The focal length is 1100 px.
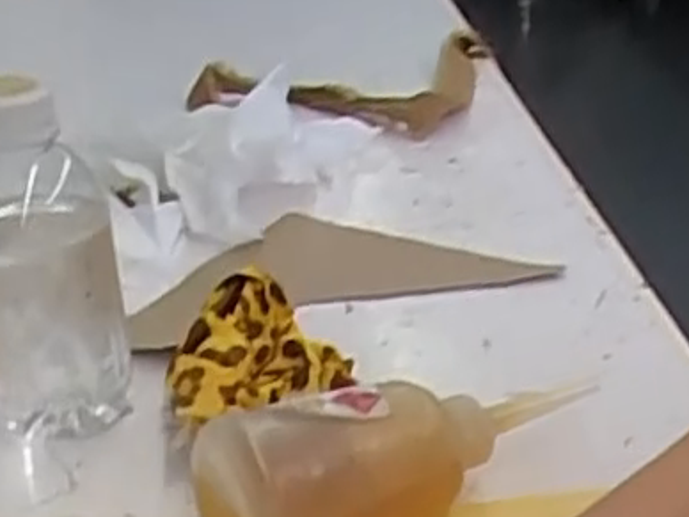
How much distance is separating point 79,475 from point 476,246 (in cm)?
29.2

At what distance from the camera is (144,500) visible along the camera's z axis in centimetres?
45.9

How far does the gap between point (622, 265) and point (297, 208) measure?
20.6cm

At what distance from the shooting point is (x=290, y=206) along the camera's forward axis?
2.326 feet

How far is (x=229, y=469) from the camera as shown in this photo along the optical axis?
1.275ft

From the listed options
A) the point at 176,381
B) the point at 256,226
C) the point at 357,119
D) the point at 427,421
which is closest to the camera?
the point at 427,421

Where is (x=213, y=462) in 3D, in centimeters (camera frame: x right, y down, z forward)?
(-4.8, 7.4, 39.8)

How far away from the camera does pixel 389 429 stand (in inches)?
16.03

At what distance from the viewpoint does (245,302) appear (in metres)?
0.493

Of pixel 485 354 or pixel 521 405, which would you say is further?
pixel 485 354

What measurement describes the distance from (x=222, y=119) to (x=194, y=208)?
0.272 feet

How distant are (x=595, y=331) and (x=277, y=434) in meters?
0.240

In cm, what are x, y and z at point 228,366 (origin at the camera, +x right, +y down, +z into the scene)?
(-5.0, 4.6, 46.8)

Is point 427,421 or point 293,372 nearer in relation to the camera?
point 427,421

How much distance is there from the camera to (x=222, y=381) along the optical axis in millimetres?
465

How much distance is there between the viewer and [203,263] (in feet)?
2.169

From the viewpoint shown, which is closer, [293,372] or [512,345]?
[293,372]

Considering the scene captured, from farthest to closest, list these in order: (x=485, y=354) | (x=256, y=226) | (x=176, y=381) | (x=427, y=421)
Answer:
(x=256, y=226) > (x=485, y=354) > (x=176, y=381) > (x=427, y=421)

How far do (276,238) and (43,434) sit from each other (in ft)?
0.739

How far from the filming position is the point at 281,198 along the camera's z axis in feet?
2.316

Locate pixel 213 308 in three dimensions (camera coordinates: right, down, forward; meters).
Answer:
(-0.057, 0.022, 0.482)

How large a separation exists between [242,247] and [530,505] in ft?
0.938

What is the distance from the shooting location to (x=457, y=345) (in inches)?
22.08
